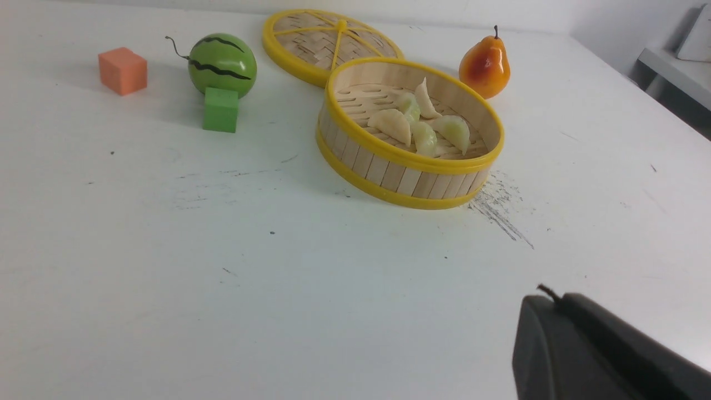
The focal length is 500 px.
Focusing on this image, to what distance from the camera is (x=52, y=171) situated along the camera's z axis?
1.518 feet

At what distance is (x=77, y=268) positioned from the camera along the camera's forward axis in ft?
1.30

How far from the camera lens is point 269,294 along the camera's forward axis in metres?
0.42

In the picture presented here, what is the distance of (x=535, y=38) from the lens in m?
1.10

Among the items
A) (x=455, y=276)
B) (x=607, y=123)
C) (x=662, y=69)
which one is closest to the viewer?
(x=455, y=276)

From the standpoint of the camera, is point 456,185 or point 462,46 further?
point 462,46

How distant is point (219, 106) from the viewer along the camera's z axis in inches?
21.51

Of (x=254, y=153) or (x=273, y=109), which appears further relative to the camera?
(x=273, y=109)

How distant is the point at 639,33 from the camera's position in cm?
124.7

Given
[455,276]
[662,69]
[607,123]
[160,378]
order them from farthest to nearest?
[662,69] > [607,123] > [455,276] > [160,378]

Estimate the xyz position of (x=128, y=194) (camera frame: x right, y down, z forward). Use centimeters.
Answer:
(-21.3, -1.1, 46.6)

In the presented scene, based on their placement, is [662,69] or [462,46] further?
[662,69]

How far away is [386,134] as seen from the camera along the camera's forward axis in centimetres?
60.1

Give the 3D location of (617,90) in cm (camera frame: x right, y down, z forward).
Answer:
(51.5, -23.0, 100.3)

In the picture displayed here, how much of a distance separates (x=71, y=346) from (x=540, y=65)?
92.4cm

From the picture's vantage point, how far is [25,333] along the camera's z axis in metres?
0.35

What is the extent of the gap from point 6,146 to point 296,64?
0.36 metres

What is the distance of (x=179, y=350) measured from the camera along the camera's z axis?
1.210ft

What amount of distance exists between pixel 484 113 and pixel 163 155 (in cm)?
38.8

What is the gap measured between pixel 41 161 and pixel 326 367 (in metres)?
0.33

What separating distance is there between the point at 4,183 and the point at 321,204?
284 mm

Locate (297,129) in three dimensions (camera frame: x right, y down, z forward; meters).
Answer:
(-0.075, -0.094, 0.613)
